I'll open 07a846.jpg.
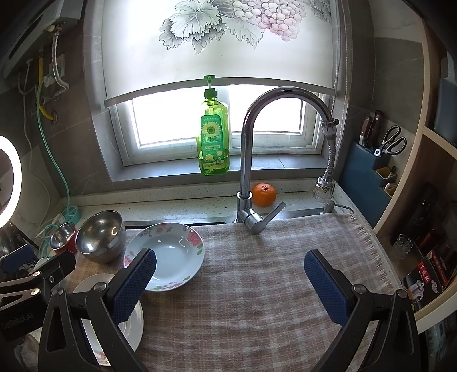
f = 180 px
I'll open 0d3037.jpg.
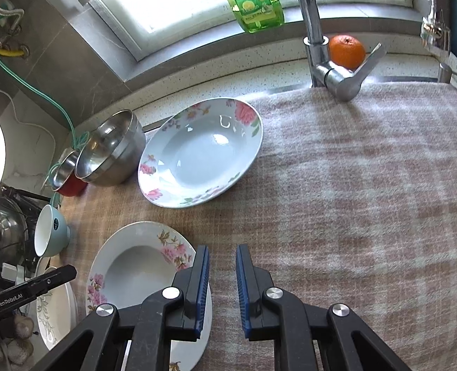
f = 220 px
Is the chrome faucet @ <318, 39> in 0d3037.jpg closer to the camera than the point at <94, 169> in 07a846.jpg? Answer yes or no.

yes

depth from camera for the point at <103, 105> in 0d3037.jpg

around 537 mm

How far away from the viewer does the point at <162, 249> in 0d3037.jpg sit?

around 226 mm

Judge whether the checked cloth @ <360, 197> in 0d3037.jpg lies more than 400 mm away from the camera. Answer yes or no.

no

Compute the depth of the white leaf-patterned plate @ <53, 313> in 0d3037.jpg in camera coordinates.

around 278 mm

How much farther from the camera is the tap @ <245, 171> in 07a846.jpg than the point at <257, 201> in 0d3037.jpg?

127 mm

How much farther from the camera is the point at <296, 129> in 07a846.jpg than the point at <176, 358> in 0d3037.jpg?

494 mm

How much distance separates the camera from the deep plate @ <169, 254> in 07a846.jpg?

around 361 mm

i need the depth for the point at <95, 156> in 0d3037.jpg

around 347 mm

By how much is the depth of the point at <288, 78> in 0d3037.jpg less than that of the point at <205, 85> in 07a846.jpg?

60 mm

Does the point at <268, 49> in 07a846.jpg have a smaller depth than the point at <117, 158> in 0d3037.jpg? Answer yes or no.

no

